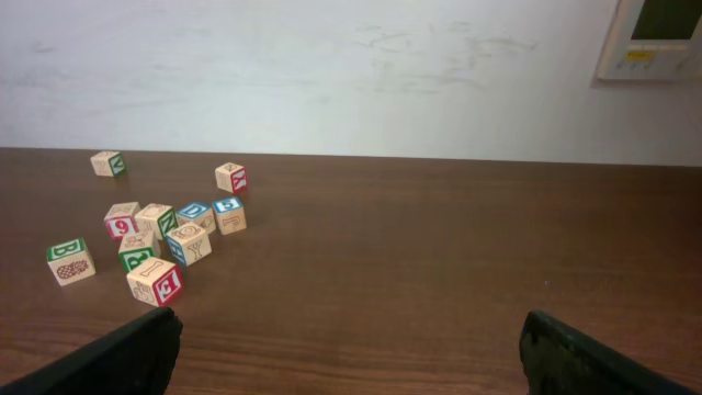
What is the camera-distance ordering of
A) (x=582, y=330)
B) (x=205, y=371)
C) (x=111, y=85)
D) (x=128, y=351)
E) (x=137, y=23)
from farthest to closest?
(x=111, y=85), (x=137, y=23), (x=582, y=330), (x=205, y=371), (x=128, y=351)

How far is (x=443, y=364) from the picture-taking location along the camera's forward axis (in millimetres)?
278

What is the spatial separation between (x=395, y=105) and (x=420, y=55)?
0.09 metres

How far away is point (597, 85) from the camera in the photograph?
22.05 inches

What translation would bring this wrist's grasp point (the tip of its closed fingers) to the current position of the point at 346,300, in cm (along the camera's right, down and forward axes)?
(-0.1, 6.4, 24.3)

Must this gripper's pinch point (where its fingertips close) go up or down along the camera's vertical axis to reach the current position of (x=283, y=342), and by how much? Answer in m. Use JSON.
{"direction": "down", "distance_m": 0.087}

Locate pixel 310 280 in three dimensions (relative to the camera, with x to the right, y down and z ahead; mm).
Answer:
(-37, 85, 362)

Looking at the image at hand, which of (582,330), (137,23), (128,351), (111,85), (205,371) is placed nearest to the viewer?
(128,351)

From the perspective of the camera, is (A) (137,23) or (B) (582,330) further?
(A) (137,23)

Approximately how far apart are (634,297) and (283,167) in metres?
0.49

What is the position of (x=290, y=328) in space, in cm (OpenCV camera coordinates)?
(-5.0, 11.4, 30.7)

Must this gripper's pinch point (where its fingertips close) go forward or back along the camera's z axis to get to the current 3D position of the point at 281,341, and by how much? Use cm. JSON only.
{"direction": "forward", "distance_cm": 20.1}

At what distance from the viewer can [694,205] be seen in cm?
50.2

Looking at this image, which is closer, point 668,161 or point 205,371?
point 205,371

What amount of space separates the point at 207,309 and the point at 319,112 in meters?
0.39

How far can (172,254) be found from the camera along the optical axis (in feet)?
1.29

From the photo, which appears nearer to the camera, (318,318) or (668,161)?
(318,318)

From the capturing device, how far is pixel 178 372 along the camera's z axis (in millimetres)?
270

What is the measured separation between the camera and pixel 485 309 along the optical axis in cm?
32.9

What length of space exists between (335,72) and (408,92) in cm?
12.4

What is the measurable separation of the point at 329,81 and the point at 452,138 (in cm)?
23.2

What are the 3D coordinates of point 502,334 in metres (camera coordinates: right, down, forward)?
(0.134, 0.119, 0.305)

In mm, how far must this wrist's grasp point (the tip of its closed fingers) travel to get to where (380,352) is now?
215

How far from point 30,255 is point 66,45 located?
1.247ft

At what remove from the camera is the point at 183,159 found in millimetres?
622

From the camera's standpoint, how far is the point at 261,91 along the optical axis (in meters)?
0.60

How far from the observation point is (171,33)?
55.9 cm
